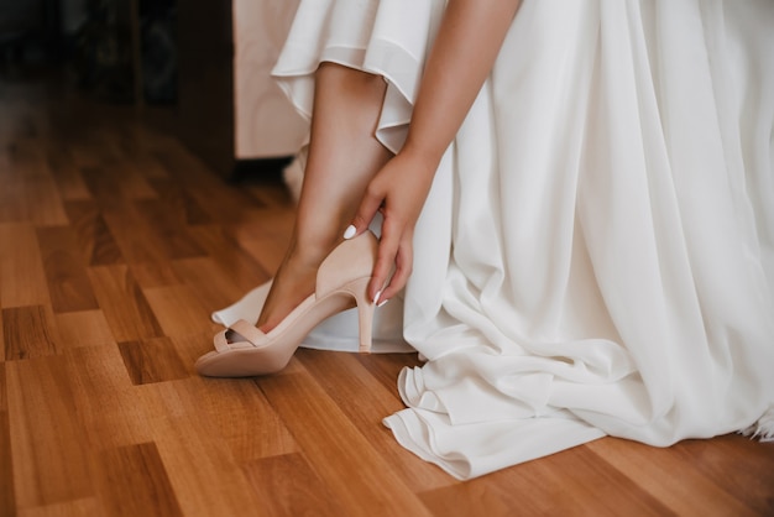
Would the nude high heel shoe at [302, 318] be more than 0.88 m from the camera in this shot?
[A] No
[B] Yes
B
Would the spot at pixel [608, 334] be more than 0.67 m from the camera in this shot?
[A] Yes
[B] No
A
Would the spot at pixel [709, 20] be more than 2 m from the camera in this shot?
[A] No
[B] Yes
A
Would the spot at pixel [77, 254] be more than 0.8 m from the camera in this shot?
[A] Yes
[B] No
A
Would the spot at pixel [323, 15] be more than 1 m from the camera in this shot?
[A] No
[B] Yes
B
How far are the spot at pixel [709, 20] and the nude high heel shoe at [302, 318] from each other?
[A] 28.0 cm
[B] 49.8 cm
B
